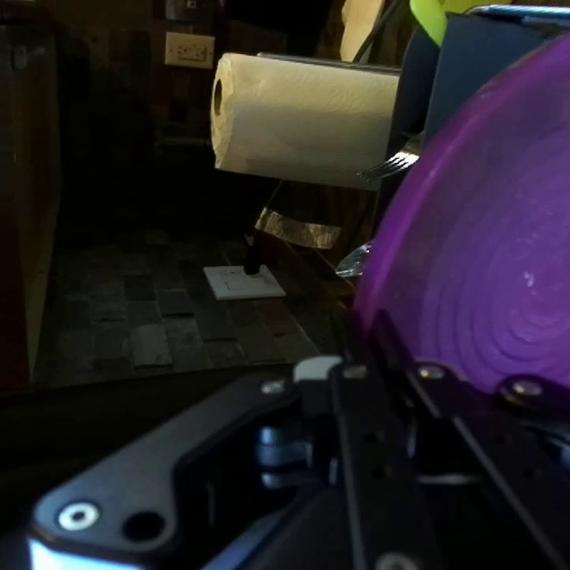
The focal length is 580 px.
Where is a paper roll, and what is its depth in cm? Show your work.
Location: (300, 113)
Edges: (292, 180), (308, 63)
Size in the image = √((308 - 292)² + (180 - 63)²) = 118 px
True size ≈ 13.5 cm
Depth = focal length × true size / size in the image = 580 × 13.5 / 118 = 66.4 cm
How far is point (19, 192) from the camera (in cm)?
58.7
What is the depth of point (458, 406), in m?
0.110
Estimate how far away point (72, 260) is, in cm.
102.3
